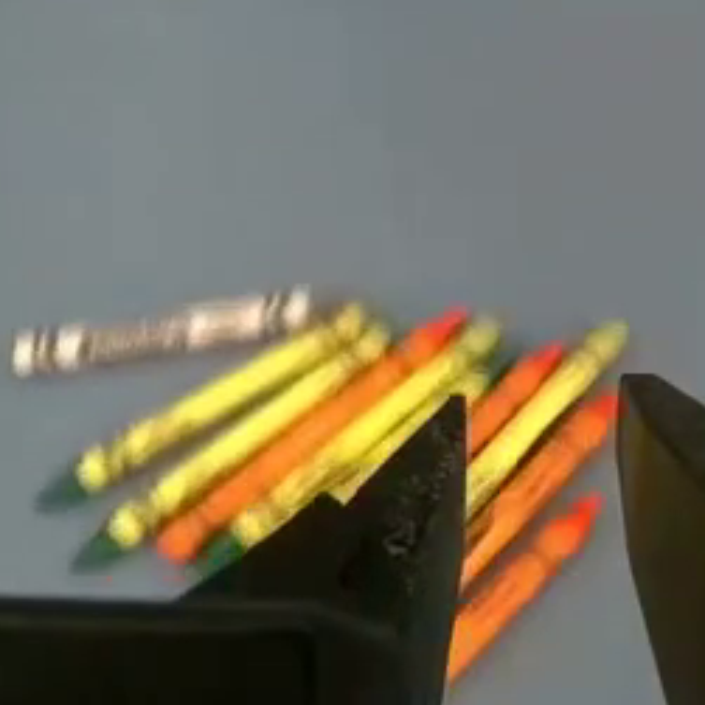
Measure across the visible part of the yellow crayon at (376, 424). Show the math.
Real span ≈ 8.2 cm
Edge pixels: (237, 540), (497, 325)
Span in pixels = sqrt((497 - 237)^2 + (540 - 325)^2) = 337 px
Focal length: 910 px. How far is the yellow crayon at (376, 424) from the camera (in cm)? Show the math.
Distance from the camera = focal length * real span / span in pixels = 910 * 8.2 / 337 = 22.1 cm
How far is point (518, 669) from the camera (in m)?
0.194
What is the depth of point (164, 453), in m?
0.225
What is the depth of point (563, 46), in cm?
29.8
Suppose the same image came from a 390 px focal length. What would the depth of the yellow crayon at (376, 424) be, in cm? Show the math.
Distance from the camera = focal length * real span / span in pixels = 390 * 8.2 / 337 = 9.5 cm
